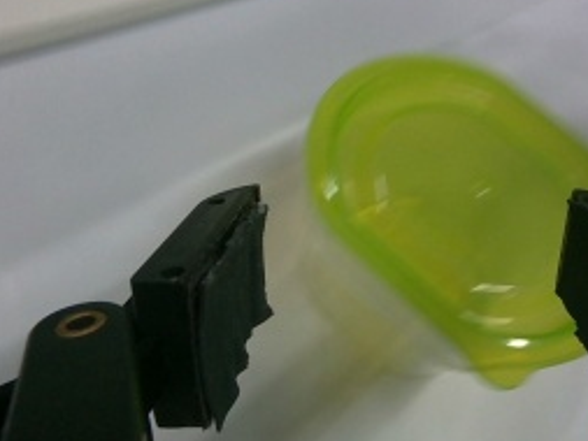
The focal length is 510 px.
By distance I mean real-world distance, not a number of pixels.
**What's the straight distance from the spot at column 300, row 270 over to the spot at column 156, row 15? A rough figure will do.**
approximately 13 cm

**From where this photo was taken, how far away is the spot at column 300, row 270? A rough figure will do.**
approximately 18 cm

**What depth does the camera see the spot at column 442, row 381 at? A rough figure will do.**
approximately 17 cm

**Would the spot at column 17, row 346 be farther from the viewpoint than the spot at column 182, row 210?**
nope

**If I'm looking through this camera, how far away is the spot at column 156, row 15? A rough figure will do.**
approximately 23 cm

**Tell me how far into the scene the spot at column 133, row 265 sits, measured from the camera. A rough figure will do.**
approximately 17 cm

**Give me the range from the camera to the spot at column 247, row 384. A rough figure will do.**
approximately 16 cm

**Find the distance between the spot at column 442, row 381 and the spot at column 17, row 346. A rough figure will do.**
approximately 13 cm

